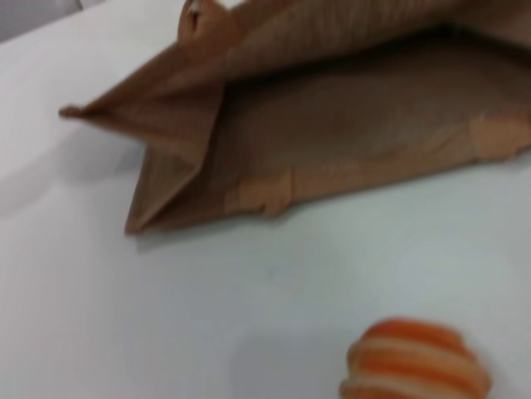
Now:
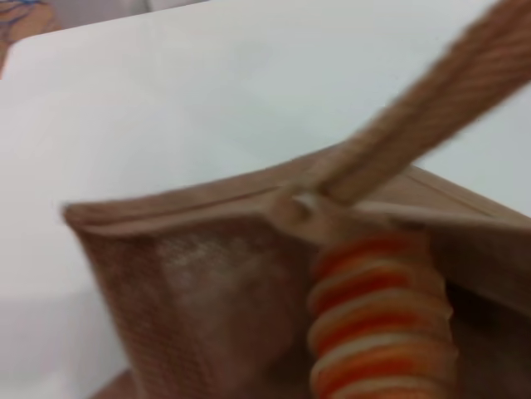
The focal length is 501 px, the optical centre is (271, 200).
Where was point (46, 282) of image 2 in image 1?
[44, 186]
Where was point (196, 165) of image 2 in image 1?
hidden
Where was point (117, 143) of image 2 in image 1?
[72, 94]
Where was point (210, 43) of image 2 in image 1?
[130, 14]
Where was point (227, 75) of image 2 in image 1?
[152, 30]
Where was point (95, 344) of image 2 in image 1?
[98, 206]
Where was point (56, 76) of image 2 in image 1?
[4, 68]
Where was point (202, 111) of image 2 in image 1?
[137, 57]
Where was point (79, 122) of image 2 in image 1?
[35, 90]
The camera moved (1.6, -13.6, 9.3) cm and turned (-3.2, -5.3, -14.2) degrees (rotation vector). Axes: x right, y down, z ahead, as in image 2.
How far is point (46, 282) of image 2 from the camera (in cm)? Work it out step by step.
In image 1: (44, 186)
Lens distortion: small
Corrected for the turn = (44, 186) rotated by (3.2, 5.3, 14.2) degrees = (109, 111)
Parallax in y = 111 - 282 = -171 px
Pixels from centre = 111 - 200 = -89 px
Depth = (focal length * move down - pixels from centre * move ahead) / parallax = (501 * (-13.6) - (-89) * 9.3) / (-171) = (-6813.6 - (-827.7)) / (-171) = -5985.9 / (-171) = 35.0 cm
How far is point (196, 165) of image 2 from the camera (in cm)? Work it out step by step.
In image 1: hidden, so can't triangulate
Depth: about 42.6 cm
